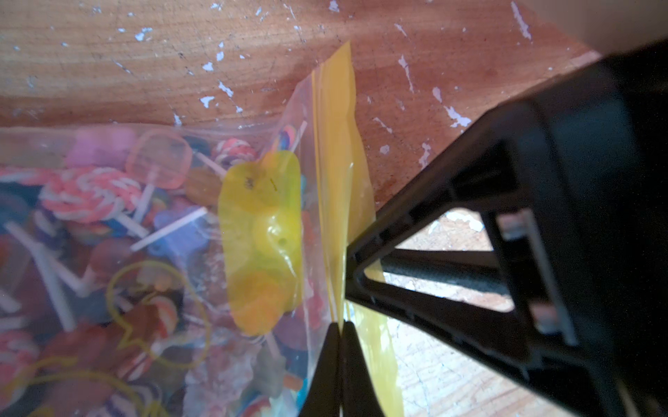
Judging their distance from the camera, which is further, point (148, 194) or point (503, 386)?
point (503, 386)

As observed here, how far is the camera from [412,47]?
0.486 ft

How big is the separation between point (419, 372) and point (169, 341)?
13.4cm

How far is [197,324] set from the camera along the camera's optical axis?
0.114 metres

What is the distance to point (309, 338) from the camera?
0.121 metres

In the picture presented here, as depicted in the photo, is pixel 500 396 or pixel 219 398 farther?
pixel 500 396

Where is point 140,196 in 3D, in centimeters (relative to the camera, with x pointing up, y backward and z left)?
(0.2, -11.1, 9.5)

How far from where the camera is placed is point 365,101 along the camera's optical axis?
0.457 ft

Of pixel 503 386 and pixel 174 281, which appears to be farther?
pixel 503 386

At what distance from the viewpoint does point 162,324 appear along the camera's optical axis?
111 millimetres

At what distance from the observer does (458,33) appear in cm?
15.6

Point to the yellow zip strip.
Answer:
(334,144)

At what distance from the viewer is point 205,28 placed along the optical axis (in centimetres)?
12.3

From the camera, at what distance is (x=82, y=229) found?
4.17 inches

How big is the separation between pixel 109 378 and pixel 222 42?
0.161 metres

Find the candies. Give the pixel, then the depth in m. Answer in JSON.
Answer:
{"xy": [90, 195], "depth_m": 0.107}

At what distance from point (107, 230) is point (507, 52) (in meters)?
0.258

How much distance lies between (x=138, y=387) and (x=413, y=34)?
0.232m

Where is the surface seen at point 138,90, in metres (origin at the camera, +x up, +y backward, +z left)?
(0.051, -0.114, 0.098)
